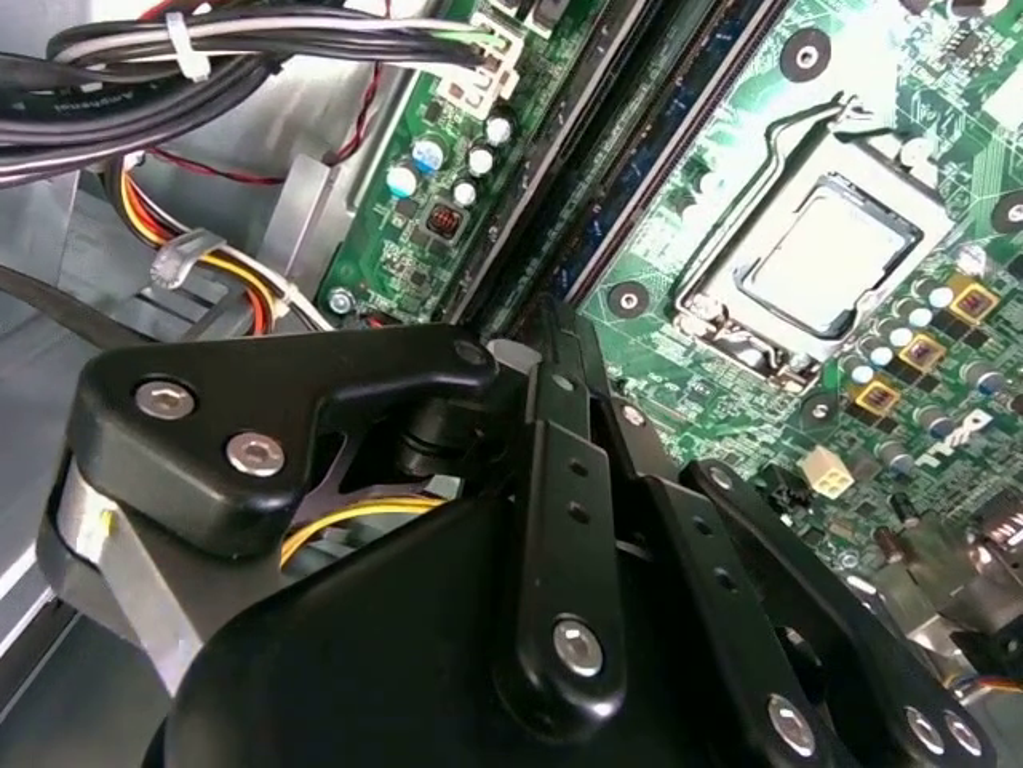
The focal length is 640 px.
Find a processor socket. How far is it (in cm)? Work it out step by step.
Location: (833, 223)
Edges: (749, 368), (886, 135)
Apparent size = √((886 − 749)² + (368 − 135)²) = 270 px
Physical size ≈ 7.2 cm
Distance from the camera = focal length × physical size ÷ apparent size = 640 × 7.2 ÷ 270 = 17.1 cm
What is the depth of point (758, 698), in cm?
6.8
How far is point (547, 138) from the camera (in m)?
0.151
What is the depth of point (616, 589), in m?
0.075
